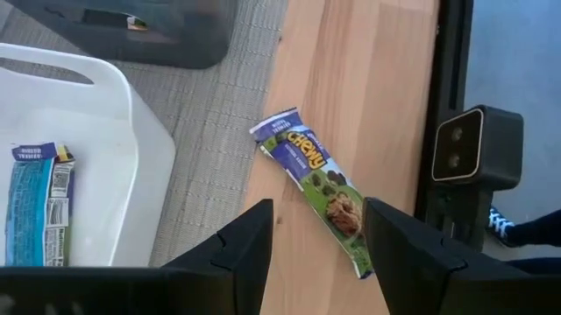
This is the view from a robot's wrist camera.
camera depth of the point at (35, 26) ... 9 inches
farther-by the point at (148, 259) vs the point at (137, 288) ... 6 inches
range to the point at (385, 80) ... 9 inches
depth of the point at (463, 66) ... 9 inches
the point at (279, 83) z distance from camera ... 9 inches
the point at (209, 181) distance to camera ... 8 inches
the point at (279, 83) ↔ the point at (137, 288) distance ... 8 inches
